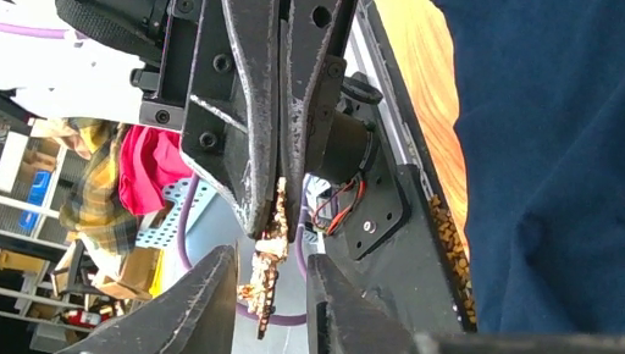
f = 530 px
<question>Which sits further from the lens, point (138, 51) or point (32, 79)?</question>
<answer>Point (32, 79) is further away.</answer>
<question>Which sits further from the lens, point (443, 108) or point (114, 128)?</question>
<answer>Point (114, 128) is further away.</answer>
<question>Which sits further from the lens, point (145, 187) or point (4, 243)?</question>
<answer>Point (4, 243) is further away.</answer>
